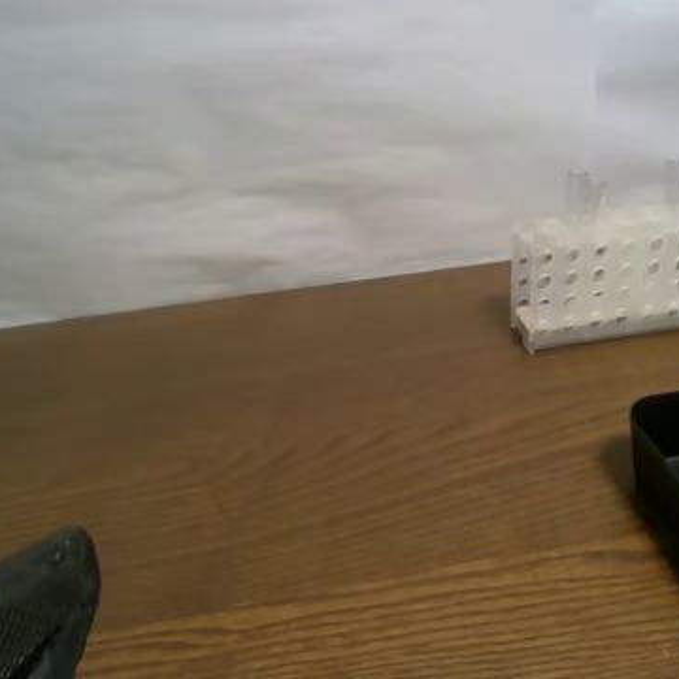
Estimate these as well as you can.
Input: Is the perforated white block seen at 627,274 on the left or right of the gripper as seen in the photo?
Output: Right.
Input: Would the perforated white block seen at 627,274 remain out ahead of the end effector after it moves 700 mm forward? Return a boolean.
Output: False
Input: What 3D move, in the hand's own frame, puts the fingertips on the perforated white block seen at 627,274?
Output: Right: 162 mm / down: 95 mm / forward: 396 mm.
